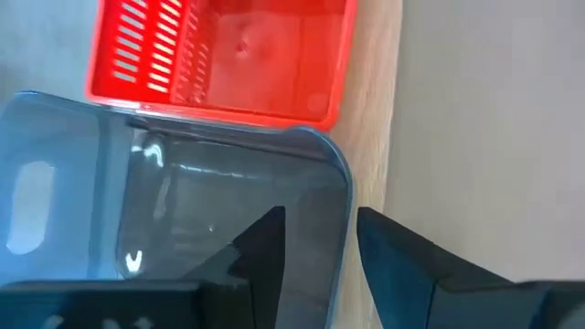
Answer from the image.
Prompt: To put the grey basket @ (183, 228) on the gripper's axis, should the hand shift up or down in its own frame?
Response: Down.

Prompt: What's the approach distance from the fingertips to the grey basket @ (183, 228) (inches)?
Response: 5.0in.

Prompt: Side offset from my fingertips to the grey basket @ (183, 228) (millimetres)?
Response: Left: 108mm.

